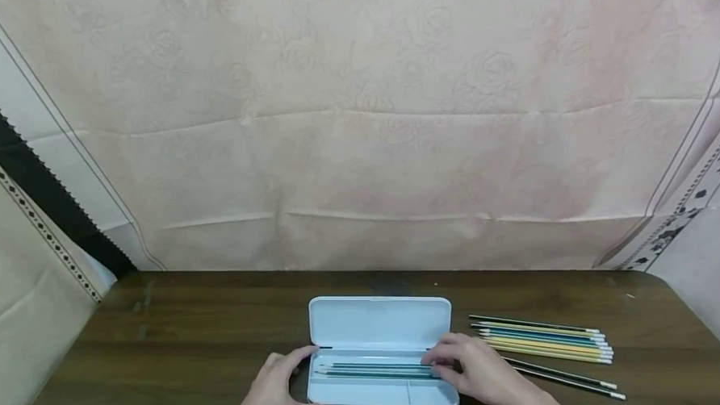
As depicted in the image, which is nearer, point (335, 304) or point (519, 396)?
point (519, 396)

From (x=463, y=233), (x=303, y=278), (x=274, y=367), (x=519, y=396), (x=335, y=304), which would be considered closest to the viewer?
(x=519, y=396)

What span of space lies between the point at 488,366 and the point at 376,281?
27.3 cm

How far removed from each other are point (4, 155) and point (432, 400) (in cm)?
67.0

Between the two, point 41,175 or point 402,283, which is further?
point 402,283

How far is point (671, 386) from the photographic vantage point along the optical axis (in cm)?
54.0

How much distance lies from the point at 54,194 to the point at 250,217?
0.289 metres

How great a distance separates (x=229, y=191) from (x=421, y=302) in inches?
13.19

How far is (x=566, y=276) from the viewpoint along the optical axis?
734 mm

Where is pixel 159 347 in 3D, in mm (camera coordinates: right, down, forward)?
(-319, 255, 569)

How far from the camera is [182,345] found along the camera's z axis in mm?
572

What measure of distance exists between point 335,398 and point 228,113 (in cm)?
44.0

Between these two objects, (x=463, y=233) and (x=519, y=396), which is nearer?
(x=519, y=396)

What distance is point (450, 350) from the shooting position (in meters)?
0.492

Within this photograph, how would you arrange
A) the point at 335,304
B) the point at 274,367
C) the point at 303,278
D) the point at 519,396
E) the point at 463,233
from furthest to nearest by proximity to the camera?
the point at 303,278 → the point at 463,233 → the point at 335,304 → the point at 274,367 → the point at 519,396

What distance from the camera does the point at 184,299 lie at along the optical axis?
0.664 m

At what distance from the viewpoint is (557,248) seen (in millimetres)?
677

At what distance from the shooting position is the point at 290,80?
47.0cm

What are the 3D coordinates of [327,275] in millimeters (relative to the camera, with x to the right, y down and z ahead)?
(-62, 155, 722)

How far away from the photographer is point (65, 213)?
1.813 ft

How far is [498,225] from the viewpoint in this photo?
62.5 cm

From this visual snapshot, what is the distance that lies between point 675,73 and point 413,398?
542 millimetres

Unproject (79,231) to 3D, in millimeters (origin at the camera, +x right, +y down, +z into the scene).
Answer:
(-465, 53, 589)
